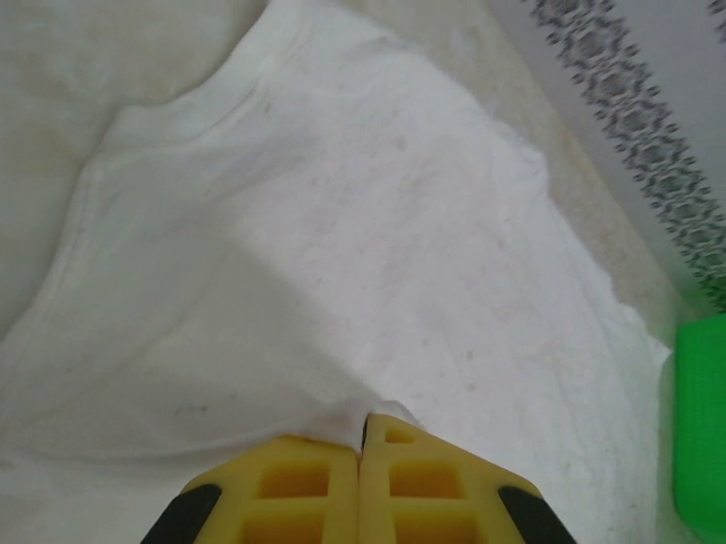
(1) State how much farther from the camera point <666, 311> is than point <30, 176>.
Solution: approx. 0.513 meters
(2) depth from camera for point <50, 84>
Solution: approx. 0.202 meters
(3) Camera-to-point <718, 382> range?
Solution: approx. 0.619 meters
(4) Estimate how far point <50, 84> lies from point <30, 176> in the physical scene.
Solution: approx. 0.046 meters
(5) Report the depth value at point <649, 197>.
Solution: approx. 0.626 meters
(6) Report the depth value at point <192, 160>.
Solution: approx. 0.238 meters
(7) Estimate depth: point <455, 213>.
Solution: approx. 0.372 meters
